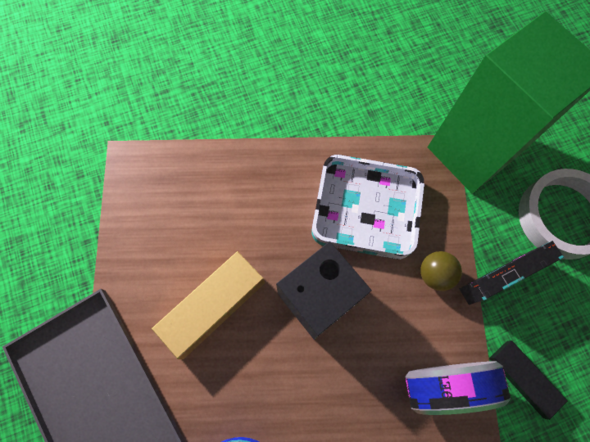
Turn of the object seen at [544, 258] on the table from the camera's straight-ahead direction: 61°
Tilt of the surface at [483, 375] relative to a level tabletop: 16°
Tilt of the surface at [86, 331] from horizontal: 0°
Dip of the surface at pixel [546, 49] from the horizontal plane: 0°
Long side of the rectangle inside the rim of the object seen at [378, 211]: 4.0 inches
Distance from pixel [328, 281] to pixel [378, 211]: 4.9 inches
